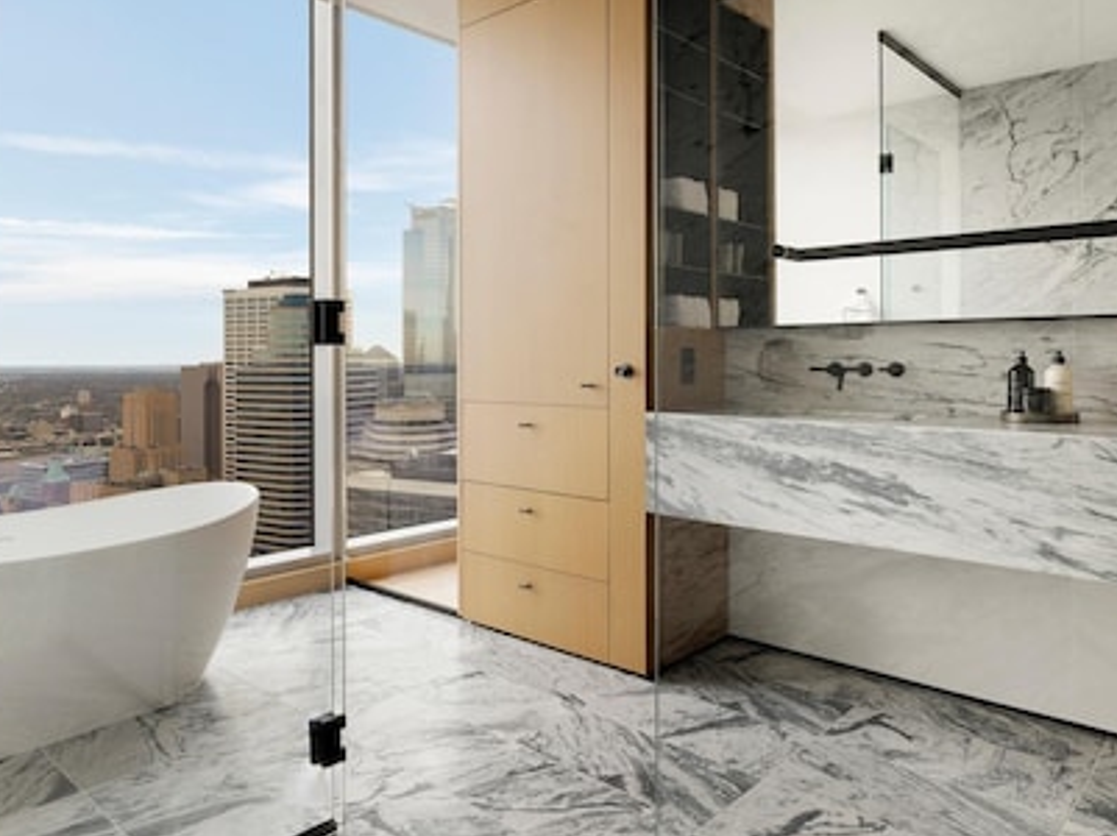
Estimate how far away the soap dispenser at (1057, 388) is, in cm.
196.4
